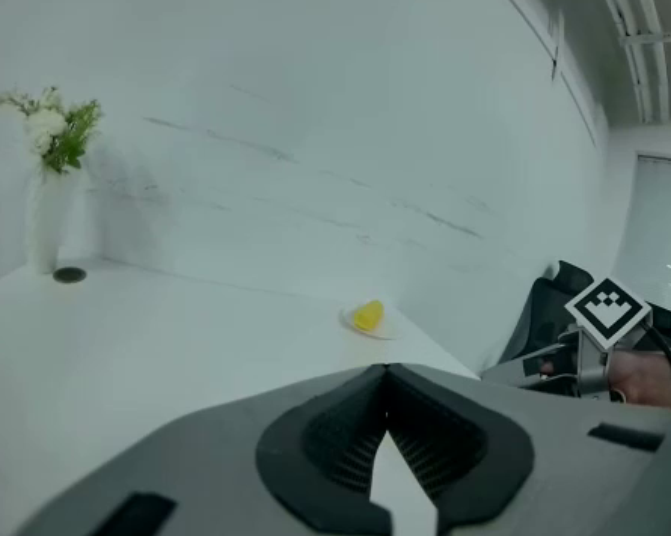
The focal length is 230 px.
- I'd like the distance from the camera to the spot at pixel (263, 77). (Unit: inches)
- About 16.2 inches.
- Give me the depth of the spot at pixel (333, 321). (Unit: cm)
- Somewhere near 53.2 centimetres.
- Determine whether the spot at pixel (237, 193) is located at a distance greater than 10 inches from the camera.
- yes
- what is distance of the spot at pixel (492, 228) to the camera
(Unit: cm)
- Around 78.2 centimetres.
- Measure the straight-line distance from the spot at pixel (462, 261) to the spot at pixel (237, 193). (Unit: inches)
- 30.3 inches or so.
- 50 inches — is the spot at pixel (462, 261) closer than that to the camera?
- yes
